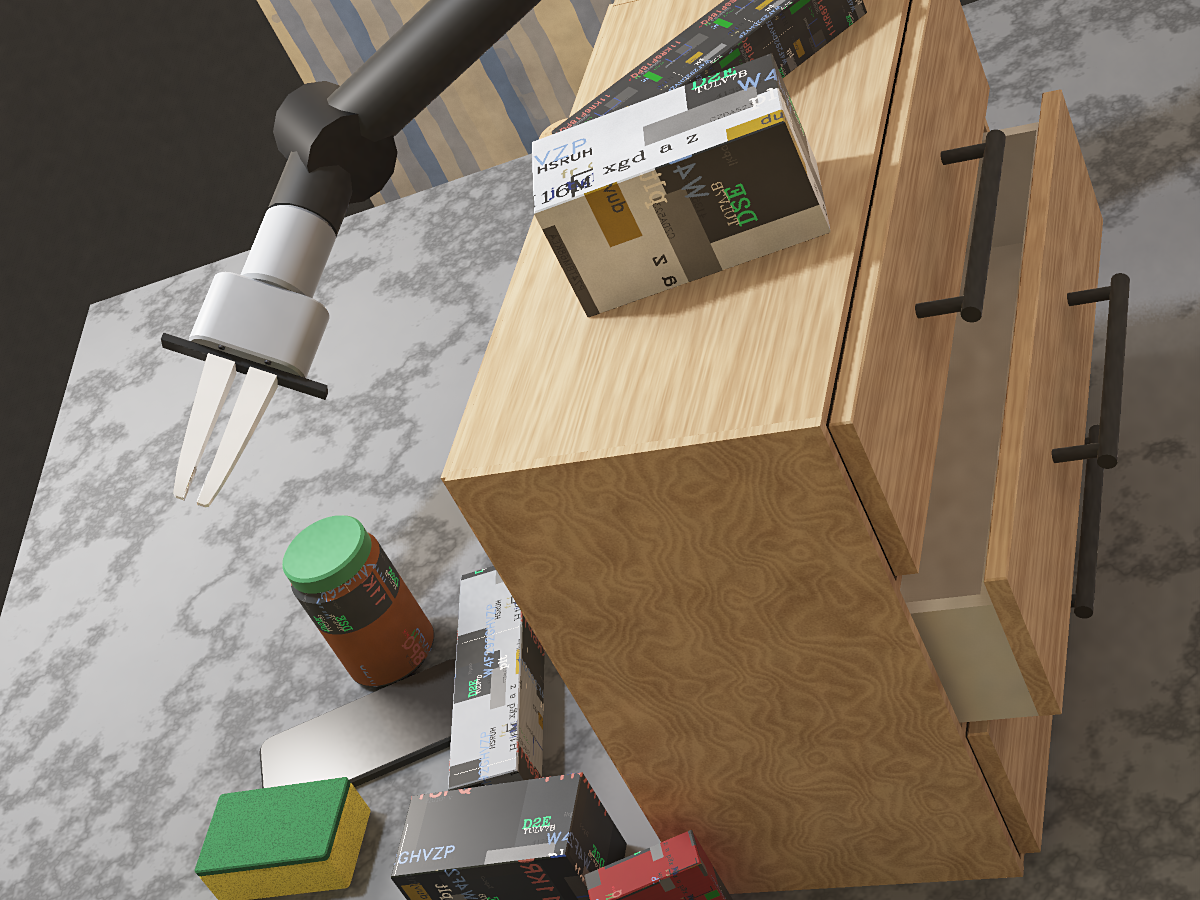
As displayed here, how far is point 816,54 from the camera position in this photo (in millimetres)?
1290

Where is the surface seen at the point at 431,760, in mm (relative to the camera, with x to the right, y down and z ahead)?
(-113, 209, 1525)

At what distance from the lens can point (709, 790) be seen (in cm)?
127.5

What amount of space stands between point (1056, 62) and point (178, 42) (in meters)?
3.086

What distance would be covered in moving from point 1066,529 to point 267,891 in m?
0.584

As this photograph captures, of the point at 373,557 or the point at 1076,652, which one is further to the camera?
the point at 373,557

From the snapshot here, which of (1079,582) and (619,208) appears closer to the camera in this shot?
(619,208)

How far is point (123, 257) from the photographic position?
4.048 m

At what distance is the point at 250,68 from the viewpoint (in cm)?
439.9

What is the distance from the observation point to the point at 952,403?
138.6 centimetres

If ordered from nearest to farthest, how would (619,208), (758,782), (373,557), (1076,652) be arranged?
(619,208) → (758,782) → (1076,652) → (373,557)

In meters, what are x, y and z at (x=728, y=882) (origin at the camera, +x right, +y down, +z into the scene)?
(0.076, 0.255, 1.336)

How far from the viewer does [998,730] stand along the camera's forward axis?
1223 mm

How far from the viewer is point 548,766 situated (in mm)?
1478

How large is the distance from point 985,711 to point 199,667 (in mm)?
709

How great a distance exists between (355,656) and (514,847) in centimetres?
28.0

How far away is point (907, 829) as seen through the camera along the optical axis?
1.263 metres
